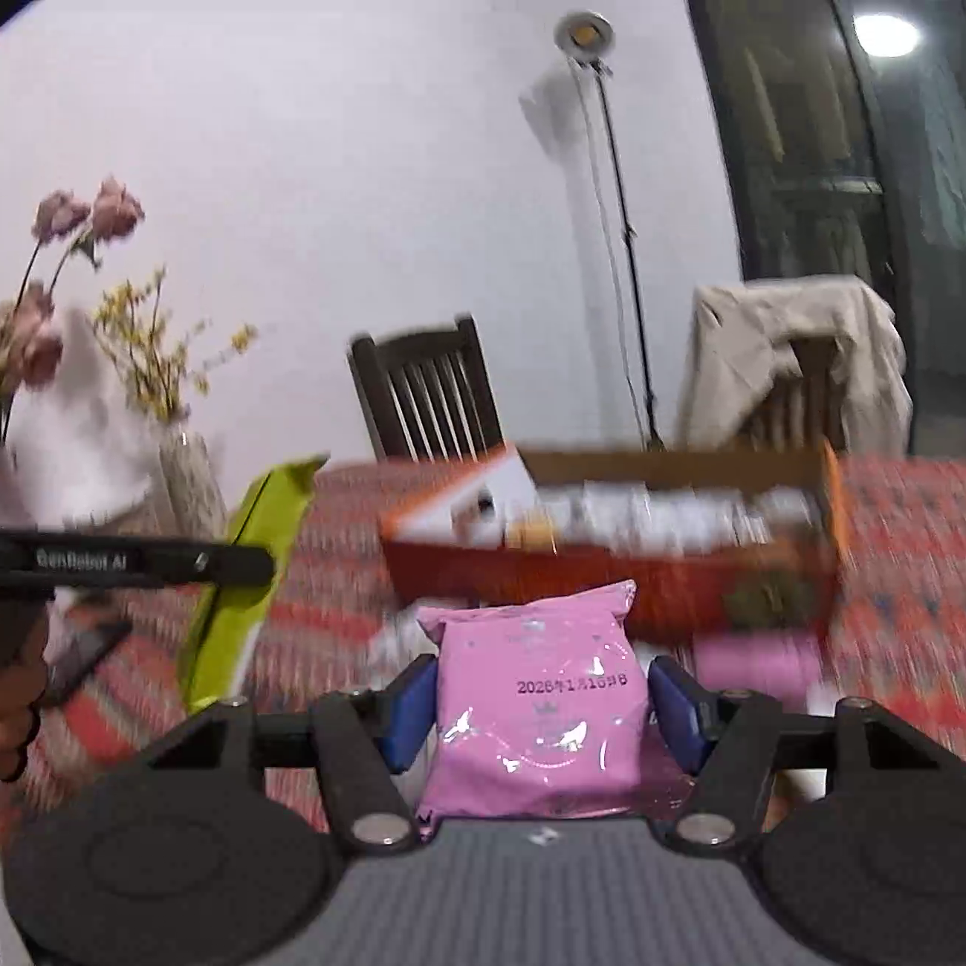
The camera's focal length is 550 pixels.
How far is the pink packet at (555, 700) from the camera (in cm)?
12.3
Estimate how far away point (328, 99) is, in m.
0.81
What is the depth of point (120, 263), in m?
0.55
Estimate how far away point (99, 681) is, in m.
0.37
